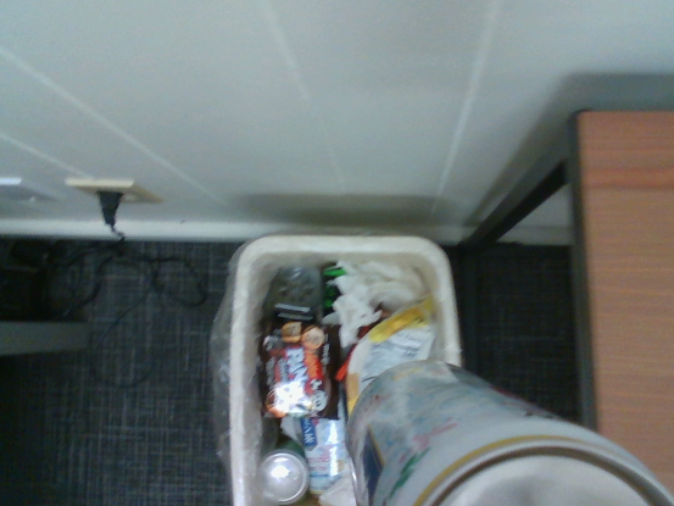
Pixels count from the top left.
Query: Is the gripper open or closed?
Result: The gripper's jaws aren't in view, so the photo doesn't show whether it is open or closed.
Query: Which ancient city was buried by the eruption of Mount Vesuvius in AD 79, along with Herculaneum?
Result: Pompeii was buried by that eruption.
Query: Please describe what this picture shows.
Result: A can is held up close to the camera above a white trash bin full of wrappers and other rubbish, next to a wall and a wood-topped table.
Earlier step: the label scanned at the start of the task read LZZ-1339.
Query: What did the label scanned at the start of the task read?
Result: The label read LZZ-1339.
Query: What is the distance between the camera and the point at (x=120, y=416)?
Result: 82.7 centimeters.
Query: Looking at this photo, what's the depth of the trash bin at pixel (x=244, y=331)?
Result: 65.9 centimeters.
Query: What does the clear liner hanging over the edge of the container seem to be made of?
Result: Thin clear plastic
